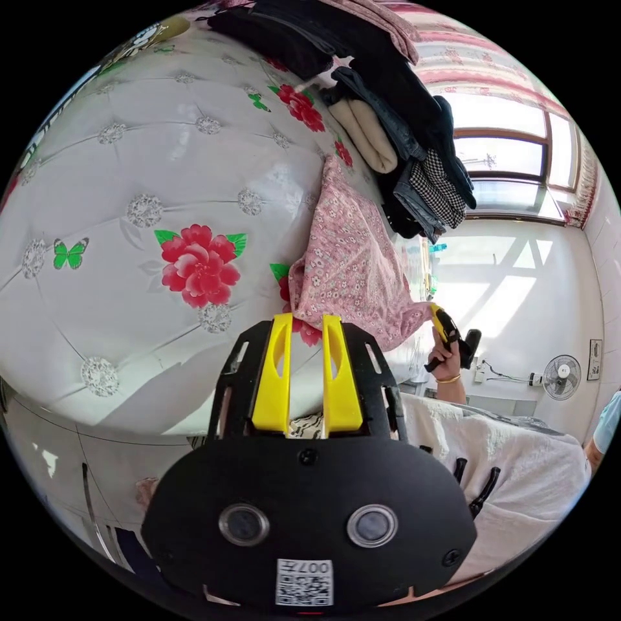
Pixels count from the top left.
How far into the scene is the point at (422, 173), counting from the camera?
47 centimeters.
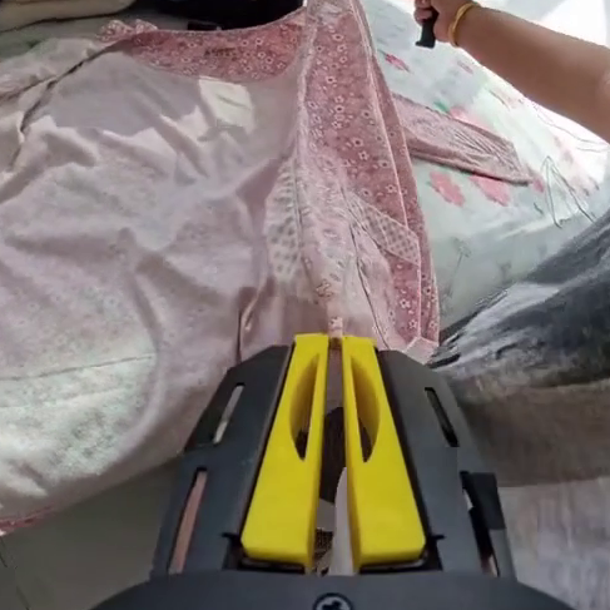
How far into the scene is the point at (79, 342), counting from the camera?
29 centimeters.
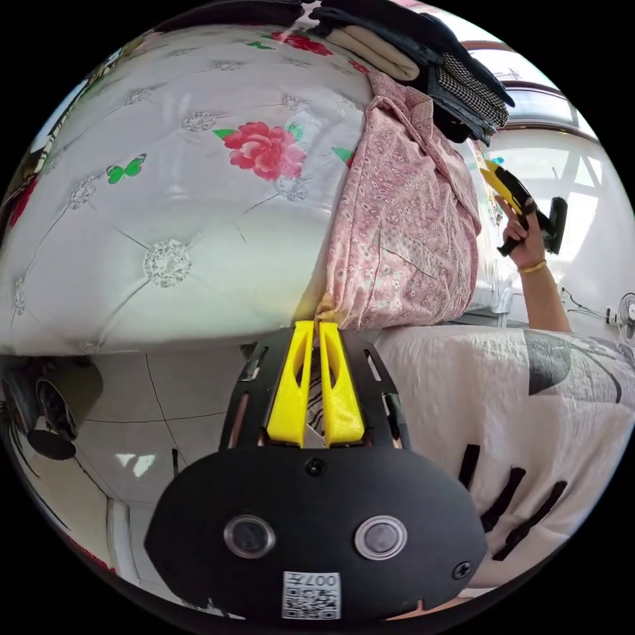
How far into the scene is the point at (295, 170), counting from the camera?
17 centimeters.
